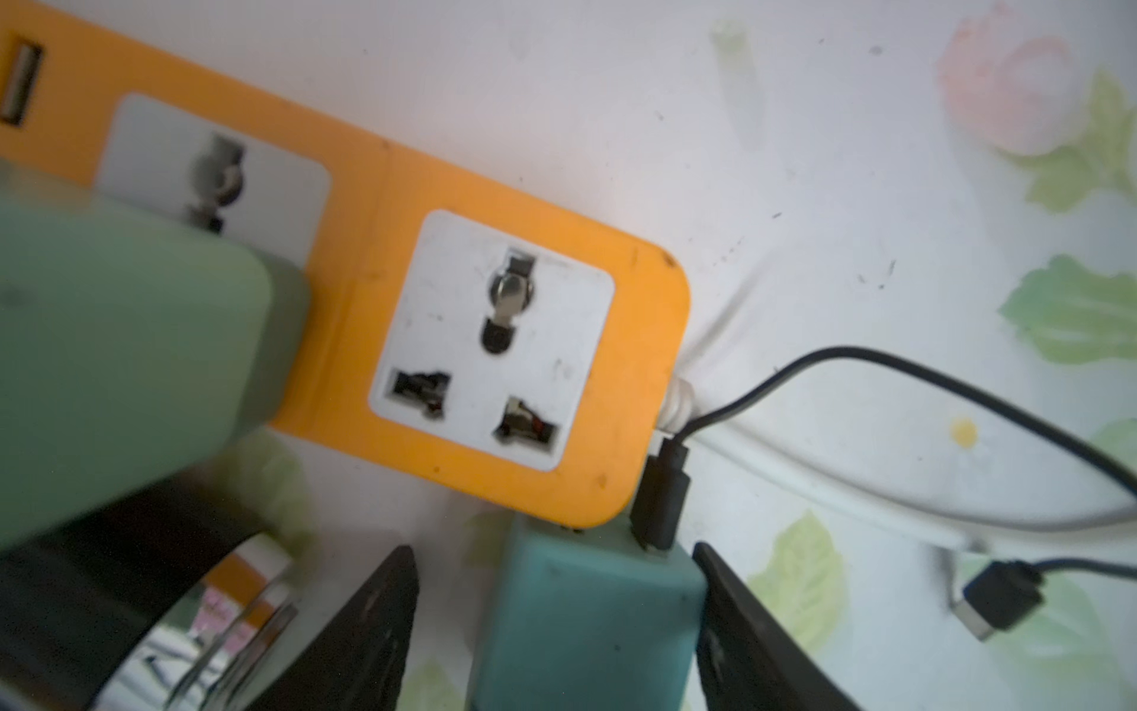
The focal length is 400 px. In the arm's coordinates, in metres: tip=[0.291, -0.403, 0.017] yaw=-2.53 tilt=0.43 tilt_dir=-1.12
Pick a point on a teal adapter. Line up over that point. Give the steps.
Teal adapter: at (590, 614)
Going straight down, the gripper lands at: (556, 569)
Error right in the picture ≈ 0.005 m
Error up in the picture ≈ 0.007 m (measured in the arm's xy plane; from this camera angle, the point appears below the landing spot)
Picture right, in the arm's axes = (cos(yaw), sin(yaw)) = (cos(-2.53), sin(-2.53)) = (-0.819, -0.574)
Picture up, in the arm's axes = (-sin(yaw), cos(yaw)) = (0.574, -0.819)
Move = error right × picture right + error up × picture up = 0.005 × (-0.819, -0.574) + 0.007 × (0.574, -0.819) = (0.000, -0.009) m
Goal = tip + move = (0.291, -0.403) + (0.000, -0.009) = (0.291, -0.412) m
Length of the move = √(0.000² + (-0.009)²) = 0.009 m
Lined up to begin with (within 0.02 m)? 0.009 < 0.02, so yes
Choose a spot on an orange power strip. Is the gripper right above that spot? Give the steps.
Orange power strip: at (368, 247)
Going straight down, the gripper lands at: (556, 569)
Error right in the picture ≈ -0.033 m
Error up in the picture ≈ 0.067 m
Picture right, in the arm's axes = (cos(yaw), sin(yaw)) = (cos(-2.53), sin(-2.53)) = (-0.819, -0.574)
Picture up, in the arm's axes = (-sin(yaw), cos(yaw)) = (0.574, -0.819)
Move = error right × picture right + error up × picture up = -0.033 × (-0.819, -0.574) + 0.067 × (0.574, -0.819) = (0.065, -0.036) m
Goal = tip + move = (0.291, -0.403) + (0.065, -0.036) = (0.356, -0.439) m
Length of the move = √(0.065² + (-0.036)²) = 0.074 m
Lined up (within 0.02 m)? 0.074 ≥ 0.02, so no
